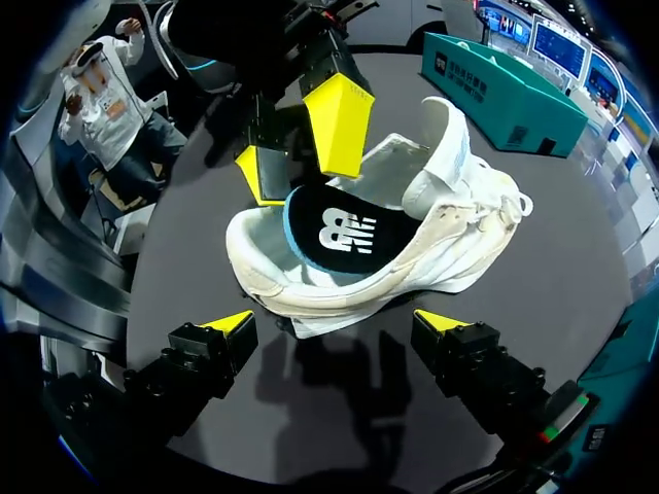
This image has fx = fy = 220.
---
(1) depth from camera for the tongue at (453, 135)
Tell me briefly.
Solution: 0.079 m, roughly.
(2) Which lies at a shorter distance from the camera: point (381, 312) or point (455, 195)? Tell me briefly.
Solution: Should be point (455, 195).
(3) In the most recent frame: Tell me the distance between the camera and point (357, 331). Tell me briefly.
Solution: Close to 0.181 m.
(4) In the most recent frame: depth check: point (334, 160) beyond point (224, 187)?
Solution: no
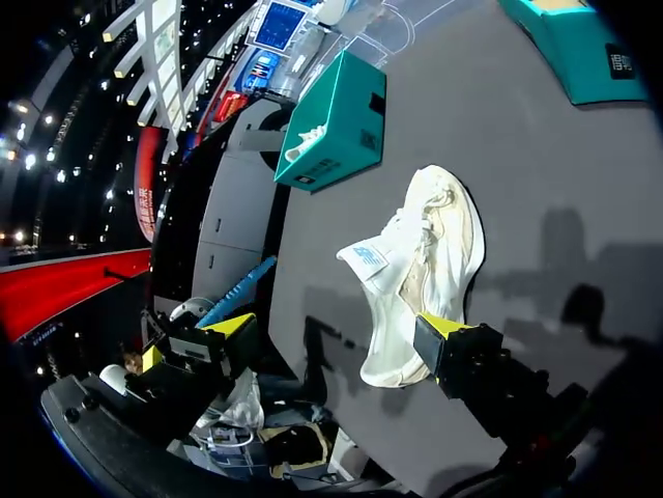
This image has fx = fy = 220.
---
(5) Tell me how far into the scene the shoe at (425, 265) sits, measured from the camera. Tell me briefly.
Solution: Roughly 0.207 m from the viewpoint.
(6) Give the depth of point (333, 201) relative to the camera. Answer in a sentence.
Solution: The camera is 0.607 m from point (333, 201).
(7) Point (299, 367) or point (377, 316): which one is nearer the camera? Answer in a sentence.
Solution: I'd say point (377, 316).
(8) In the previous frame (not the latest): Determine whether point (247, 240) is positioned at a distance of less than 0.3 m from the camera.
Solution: yes
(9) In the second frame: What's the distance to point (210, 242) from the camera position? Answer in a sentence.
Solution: Point (210, 242) sits about 2.205 m away.
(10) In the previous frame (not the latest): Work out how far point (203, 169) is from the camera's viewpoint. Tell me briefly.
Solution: Estimated at 0.320 m.
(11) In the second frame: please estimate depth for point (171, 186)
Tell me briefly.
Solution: Roughly 1.967 m.
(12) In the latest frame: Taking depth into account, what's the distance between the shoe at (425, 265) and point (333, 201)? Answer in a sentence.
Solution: I get 0.433 m.
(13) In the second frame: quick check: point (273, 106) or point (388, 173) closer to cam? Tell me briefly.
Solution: Point (388, 173), by the look of it.
